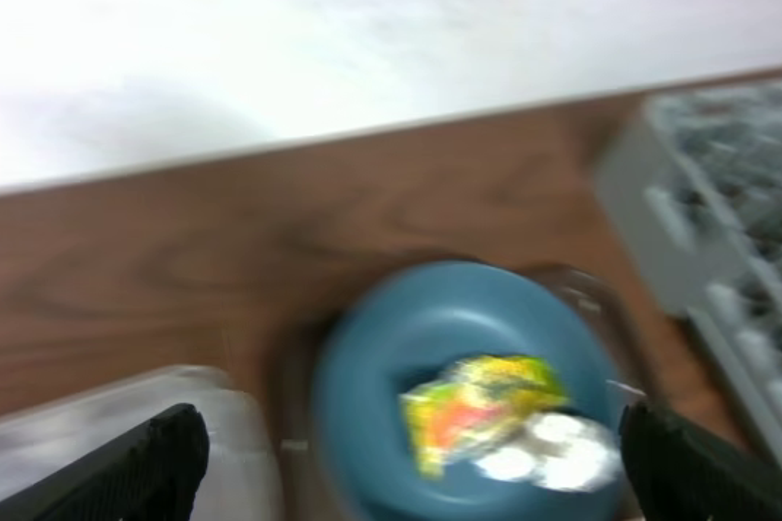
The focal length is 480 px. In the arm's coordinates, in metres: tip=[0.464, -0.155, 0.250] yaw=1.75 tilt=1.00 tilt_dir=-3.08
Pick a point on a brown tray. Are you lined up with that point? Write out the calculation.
Brown tray: at (298, 448)
Where the gripper would land, going straight down: (339, 504)
Offset right in the image: about -0.031 m
Offset up in the image: about 0.033 m
Image right, in the arm's axes = (cos(yaw), sin(yaw)) = (cos(1.75), sin(1.75)) = (-0.178, 0.984)
Image up, in the arm's axes = (-sin(yaw), cos(yaw)) = (-0.984, -0.178)
Move = offset right * image right + offset up * image up = -0.031 * (-0.178, 0.984) + 0.033 * (-0.984, -0.178) = (-0.027, -0.036) m
Goal = tip + move = (0.464, -0.155) + (-0.027, -0.036) = (0.437, -0.191) m
Length of the move = sqrt((-0.027)^2 + (-0.036)^2) = 0.045 m
Lined up (within 0.02 m)? 0.045 >= 0.02, so no
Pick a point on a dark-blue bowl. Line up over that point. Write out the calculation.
Dark-blue bowl: at (457, 310)
Where the gripper would land, going straight down: (339, 504)
Offset right in the image: about 0.080 m
Offset up in the image: about 0.136 m
Image right, in the arm's axes = (cos(yaw), sin(yaw)) = (cos(1.75), sin(1.75)) = (-0.178, 0.984)
Image up, in the arm's axes = (-sin(yaw), cos(yaw)) = (-0.984, -0.178)
Move = offset right * image right + offset up * image up = 0.080 * (-0.178, 0.984) + 0.136 * (-0.984, -0.178) = (-0.148, 0.055) m
Goal = tip + move = (0.464, -0.155) + (-0.148, 0.055) = (0.316, -0.100) m
Length of the move = sqrt((-0.148)^2 + 0.055^2) = 0.158 m
Lined up to begin with (within 0.02 m)? 0.158 >= 0.02, so no
